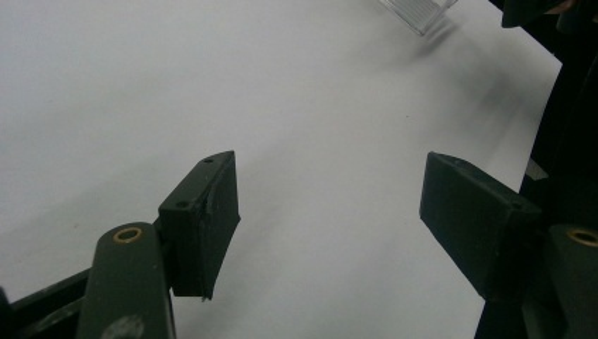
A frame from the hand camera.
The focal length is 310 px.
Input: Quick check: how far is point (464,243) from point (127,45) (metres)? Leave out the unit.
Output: 0.200
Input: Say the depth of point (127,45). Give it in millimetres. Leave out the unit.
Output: 181
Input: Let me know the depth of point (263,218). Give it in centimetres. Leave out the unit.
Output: 16.2
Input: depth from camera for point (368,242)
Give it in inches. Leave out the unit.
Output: 7.0
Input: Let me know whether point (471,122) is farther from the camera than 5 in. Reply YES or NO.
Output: YES
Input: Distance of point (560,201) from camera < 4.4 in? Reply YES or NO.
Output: NO
